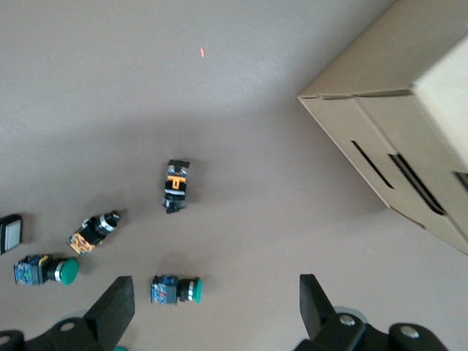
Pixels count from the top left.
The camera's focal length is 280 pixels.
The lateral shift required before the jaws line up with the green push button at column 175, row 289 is 8.0 cm to the left.
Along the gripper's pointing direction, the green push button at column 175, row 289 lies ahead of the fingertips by 26.2 cm.
